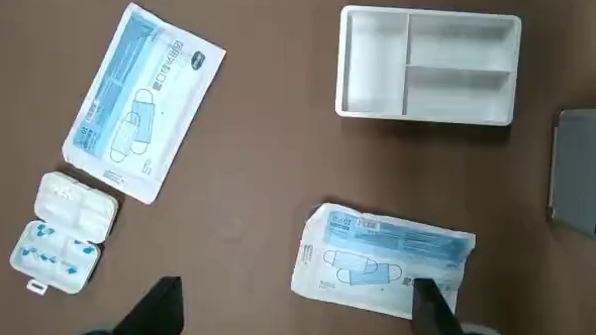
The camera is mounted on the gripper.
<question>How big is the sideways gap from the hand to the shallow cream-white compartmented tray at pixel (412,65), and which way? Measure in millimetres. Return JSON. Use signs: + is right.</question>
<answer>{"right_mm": 128}</answer>
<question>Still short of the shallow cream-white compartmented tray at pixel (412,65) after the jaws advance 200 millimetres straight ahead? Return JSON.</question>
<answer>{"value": true}</answer>
